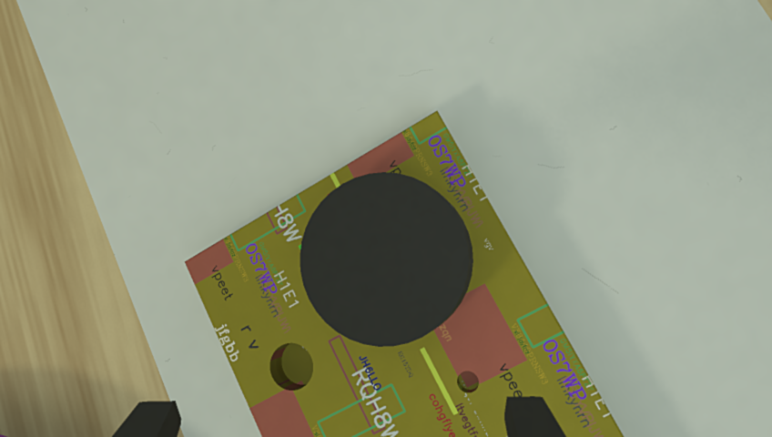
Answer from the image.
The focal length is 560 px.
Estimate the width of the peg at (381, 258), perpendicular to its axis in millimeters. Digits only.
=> 47
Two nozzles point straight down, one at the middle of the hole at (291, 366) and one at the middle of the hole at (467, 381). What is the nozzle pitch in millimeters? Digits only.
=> 53
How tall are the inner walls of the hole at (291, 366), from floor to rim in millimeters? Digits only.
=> 9
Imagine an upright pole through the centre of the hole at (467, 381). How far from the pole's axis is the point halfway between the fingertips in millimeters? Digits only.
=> 19
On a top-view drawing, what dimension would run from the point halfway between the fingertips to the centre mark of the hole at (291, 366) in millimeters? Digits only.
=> 36
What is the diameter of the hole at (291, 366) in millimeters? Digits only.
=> 14
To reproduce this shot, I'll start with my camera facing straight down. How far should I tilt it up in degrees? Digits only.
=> 15
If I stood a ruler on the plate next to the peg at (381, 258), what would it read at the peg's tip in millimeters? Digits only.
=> 14
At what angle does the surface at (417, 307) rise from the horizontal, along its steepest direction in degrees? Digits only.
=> 0
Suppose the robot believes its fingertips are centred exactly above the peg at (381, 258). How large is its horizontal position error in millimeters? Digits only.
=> 29
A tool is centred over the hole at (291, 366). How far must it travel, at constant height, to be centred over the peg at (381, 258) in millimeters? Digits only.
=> 45
